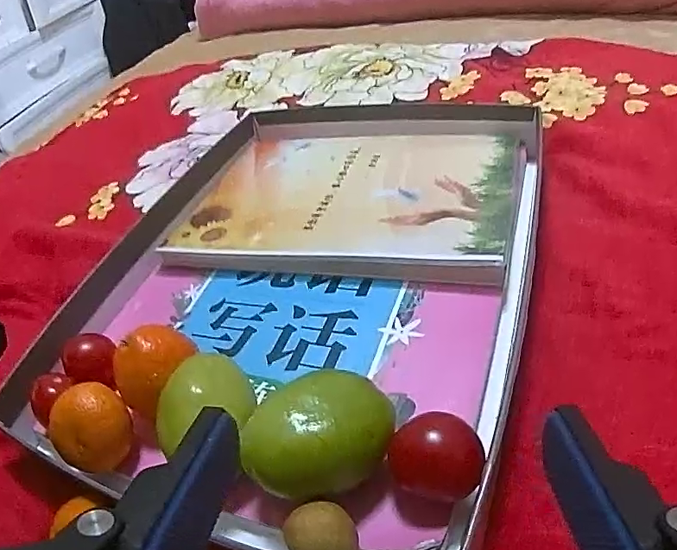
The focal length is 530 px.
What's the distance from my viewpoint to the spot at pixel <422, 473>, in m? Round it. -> 0.16 metres.
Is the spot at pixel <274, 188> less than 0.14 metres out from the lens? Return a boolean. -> False
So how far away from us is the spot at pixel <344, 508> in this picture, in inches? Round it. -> 7 inches.
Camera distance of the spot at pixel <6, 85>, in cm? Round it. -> 119 centimetres.
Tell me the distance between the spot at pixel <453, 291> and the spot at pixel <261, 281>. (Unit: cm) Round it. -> 10 centimetres.
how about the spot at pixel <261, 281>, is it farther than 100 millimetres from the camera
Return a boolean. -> True
